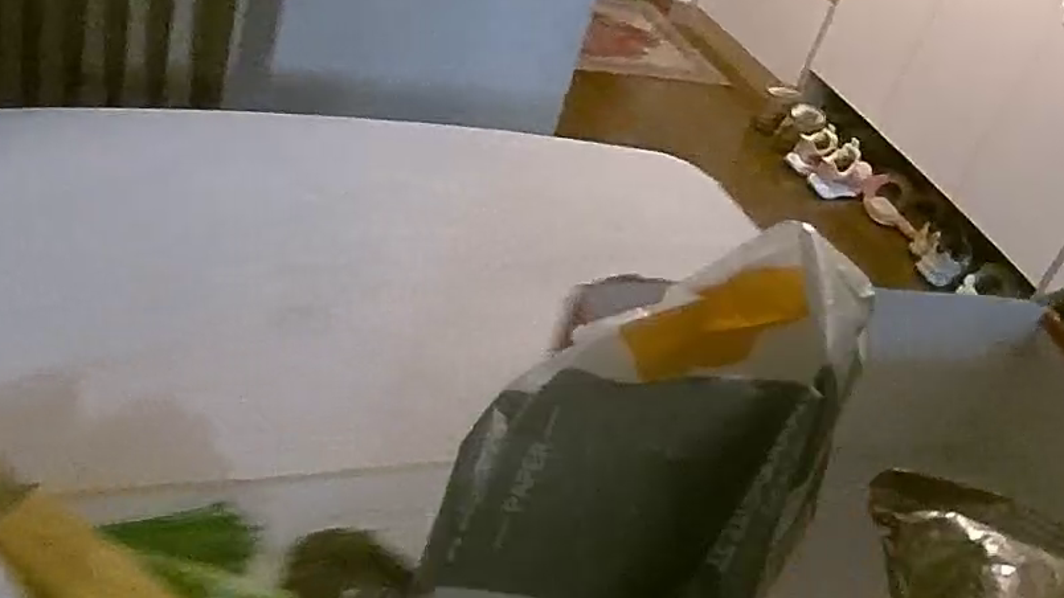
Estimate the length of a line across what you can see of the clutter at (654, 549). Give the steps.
True span ≈ 4.5 cm
Opposite edges: (450, 484), (765, 585)
Span in the image = √((765 - 450)² + (585 - 484)²) = 331 px
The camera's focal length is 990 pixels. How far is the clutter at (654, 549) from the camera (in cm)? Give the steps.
Depth = focal length · true span / span in the image = 990 · 4.5 / 331 = 13.5 cm
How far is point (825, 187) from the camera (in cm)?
236.2
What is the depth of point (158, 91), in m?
1.09
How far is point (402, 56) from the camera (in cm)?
130.5
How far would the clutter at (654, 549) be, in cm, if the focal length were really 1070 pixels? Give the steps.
Depth = focal length · true span / span in the image = 1070 · 4.5 / 331 = 14.5 cm
